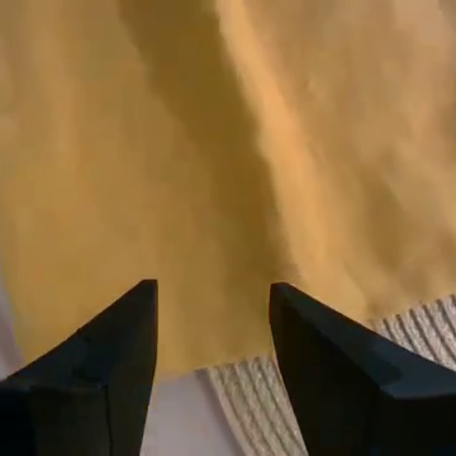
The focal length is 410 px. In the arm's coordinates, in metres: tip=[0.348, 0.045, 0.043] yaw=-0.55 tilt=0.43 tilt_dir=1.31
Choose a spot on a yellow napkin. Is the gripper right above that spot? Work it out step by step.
Yellow napkin: pixel (326, 145)
Spot straight below the gripper: (222, 282)
Error right in the picture: about 0.041 m
Error up in the picture: about 0.055 m
Picture right, in the arm's axes = (cos(yaw), sin(yaw)) = (cos(-0.55), sin(-0.55)) = (0.853, -0.523)
Picture up, in the arm's axes = (-sin(yaw), cos(yaw)) = (0.523, 0.853)
Move = error right * picture right + error up * picture up = 0.041 * (0.853, -0.523) + 0.055 * (0.523, 0.853) = (0.064, 0.025) m
New position = tip + move = (0.348, 0.045) + (0.064, 0.025) = (0.412, 0.070) m
Length of the move = sqrt(0.064^2 + 0.025^2) = 0.069 m
Lined up (within 0.02 m)? 0.069 >= 0.02, so no
